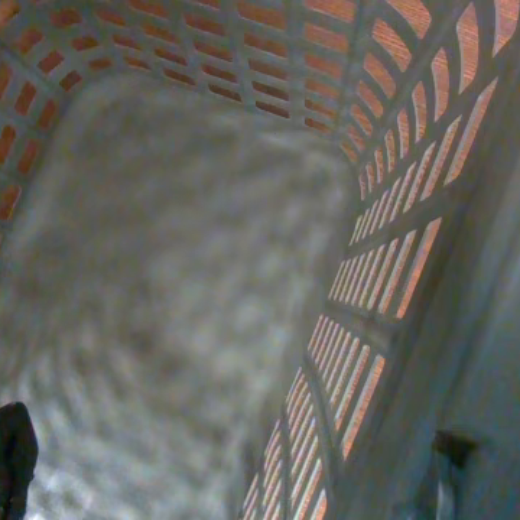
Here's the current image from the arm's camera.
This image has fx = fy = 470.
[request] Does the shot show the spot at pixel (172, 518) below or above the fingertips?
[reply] Below
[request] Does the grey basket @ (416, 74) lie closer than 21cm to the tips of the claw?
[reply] Yes
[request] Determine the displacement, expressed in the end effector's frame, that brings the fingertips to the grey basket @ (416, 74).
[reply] Right by 5.9cm; up by 5.7cm; forward by 12.7cm
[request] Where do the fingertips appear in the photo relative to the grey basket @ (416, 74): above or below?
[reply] Below
